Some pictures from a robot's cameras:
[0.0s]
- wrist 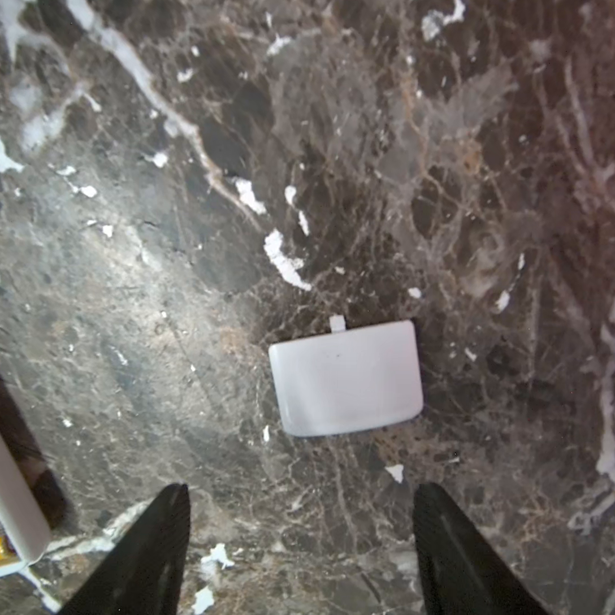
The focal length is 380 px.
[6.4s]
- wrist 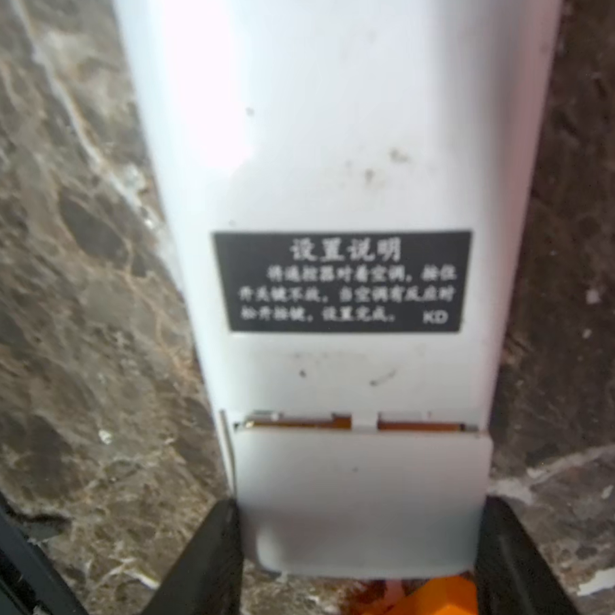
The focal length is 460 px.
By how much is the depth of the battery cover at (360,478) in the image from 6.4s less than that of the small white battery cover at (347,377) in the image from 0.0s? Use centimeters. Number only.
4.2
